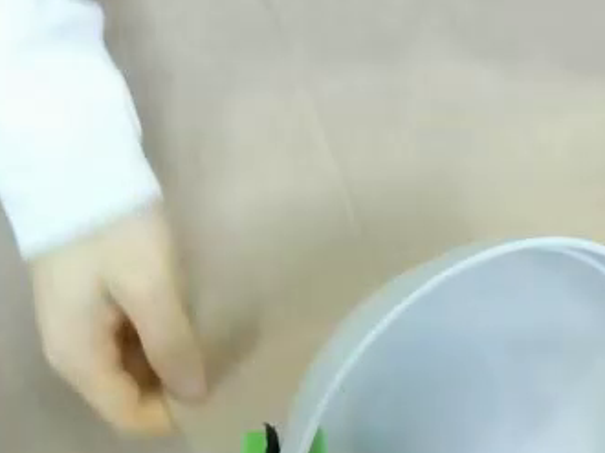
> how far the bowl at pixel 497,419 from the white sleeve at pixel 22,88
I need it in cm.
21.2cm
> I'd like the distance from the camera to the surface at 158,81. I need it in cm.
35.2cm
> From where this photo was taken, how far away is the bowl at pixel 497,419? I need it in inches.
6.7in
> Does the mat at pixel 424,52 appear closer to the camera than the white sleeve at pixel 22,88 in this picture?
No
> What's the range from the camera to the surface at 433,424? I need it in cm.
16.7cm
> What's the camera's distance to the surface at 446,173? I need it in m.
0.372m
